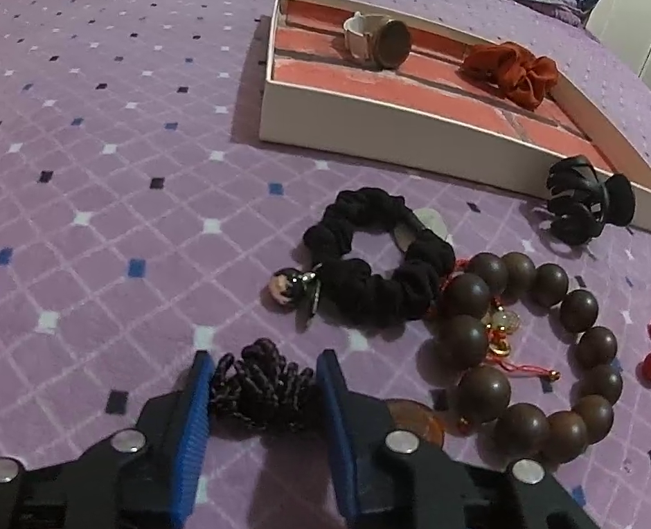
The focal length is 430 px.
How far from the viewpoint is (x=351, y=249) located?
0.170 meters

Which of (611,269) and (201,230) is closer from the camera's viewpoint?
(201,230)

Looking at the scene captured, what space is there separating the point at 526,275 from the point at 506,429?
74 millimetres

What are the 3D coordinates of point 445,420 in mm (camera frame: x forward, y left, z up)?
(136, -42, -53)

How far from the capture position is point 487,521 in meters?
0.070

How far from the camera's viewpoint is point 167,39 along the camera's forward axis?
294mm

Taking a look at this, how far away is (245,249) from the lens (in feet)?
0.534

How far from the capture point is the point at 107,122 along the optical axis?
0.200 metres

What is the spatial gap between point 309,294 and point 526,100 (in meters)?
0.335

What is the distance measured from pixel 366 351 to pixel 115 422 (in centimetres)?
8.5

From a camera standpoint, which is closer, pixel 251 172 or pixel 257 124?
pixel 251 172

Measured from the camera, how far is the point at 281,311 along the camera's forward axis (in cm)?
14.8

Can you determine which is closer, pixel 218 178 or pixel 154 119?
pixel 218 178

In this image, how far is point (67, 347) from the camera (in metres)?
0.114

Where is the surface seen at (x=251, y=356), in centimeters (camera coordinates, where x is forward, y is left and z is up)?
(12.0, 2.1, -2.7)

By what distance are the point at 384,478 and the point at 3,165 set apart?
206 millimetres

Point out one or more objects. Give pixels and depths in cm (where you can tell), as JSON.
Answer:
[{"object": "rust scrunchie", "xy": [511, 70], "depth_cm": 34.4}, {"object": "brown bead bracelet", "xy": [525, 350]}, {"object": "white tray", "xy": [400, 136], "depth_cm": 21.5}, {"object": "black scrunchie", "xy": [376, 267]}, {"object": "small dark braided hair tie", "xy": [257, 395]}, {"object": "watch", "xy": [376, 38], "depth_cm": 30.3}]

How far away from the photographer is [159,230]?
0.515 ft
